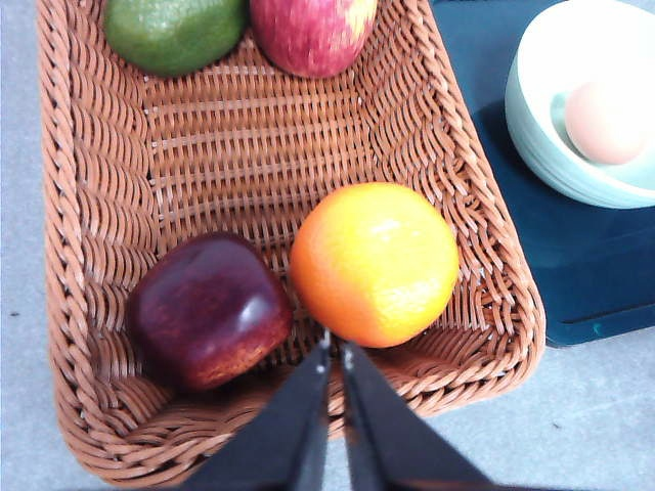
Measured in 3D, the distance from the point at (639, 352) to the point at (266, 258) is 22.6cm.
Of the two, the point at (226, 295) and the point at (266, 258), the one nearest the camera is the point at (226, 295).
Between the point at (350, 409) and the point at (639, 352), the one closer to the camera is the point at (350, 409).
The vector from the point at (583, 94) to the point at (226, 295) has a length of 27.6cm.
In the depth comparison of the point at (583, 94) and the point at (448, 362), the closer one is the point at (448, 362).
